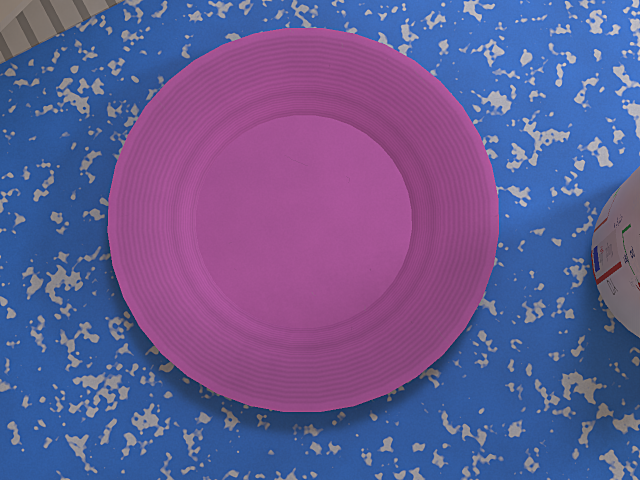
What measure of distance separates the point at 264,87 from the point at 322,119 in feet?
0.091

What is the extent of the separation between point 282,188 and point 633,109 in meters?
0.153

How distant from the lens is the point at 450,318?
1.857 feet

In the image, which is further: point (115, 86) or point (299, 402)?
point (115, 86)

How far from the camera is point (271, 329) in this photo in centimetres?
57.5

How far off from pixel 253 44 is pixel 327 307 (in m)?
0.114

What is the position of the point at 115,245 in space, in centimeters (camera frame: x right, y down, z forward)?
(-8.4, 0.2, 57.2)

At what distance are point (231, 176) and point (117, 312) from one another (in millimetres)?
74

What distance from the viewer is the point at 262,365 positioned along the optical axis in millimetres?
566

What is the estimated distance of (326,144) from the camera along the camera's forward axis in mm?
589

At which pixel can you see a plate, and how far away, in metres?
(303,219), 0.583 metres

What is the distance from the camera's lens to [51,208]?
590mm

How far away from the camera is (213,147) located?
0.587m

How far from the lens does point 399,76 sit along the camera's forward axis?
1.915 ft

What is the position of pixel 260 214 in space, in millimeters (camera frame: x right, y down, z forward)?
(-25, -11, 584)

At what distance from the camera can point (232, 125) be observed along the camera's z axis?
588 millimetres
